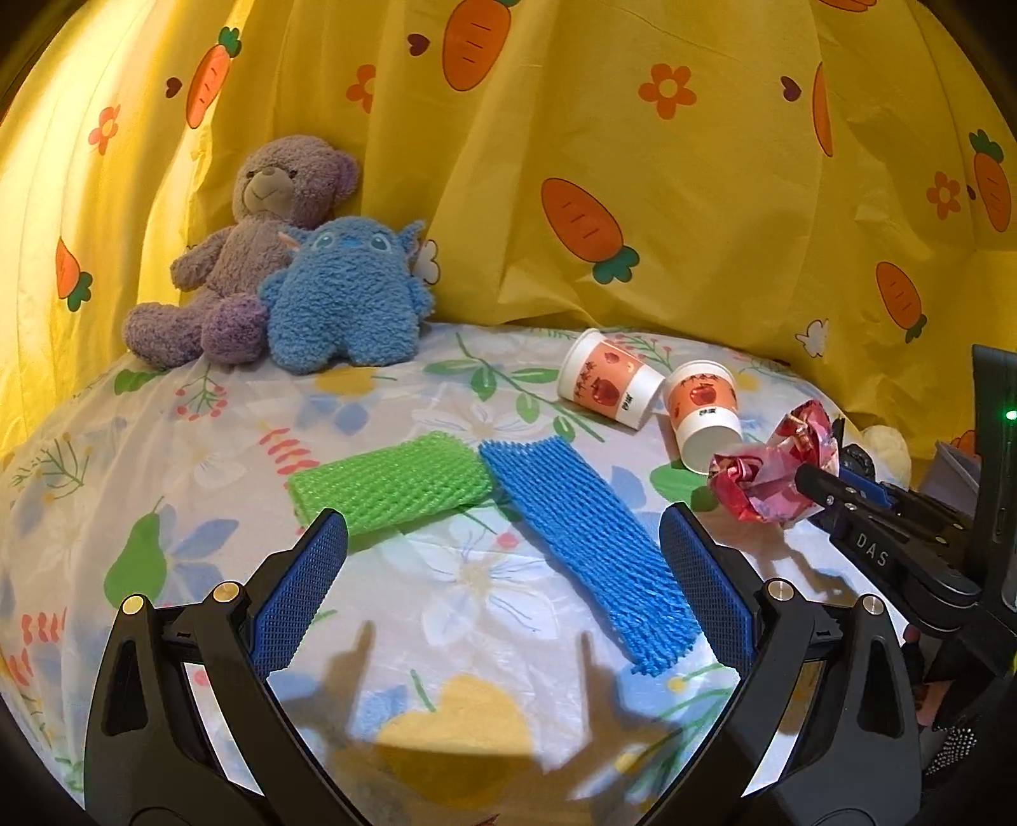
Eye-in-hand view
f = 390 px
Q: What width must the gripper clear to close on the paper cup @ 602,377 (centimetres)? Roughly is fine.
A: 6 cm
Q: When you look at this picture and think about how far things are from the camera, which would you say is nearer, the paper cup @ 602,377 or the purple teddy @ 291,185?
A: The paper cup
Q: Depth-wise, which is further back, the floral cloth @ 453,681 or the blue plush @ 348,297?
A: The blue plush
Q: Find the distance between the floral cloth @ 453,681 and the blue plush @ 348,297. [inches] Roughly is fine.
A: 14 in
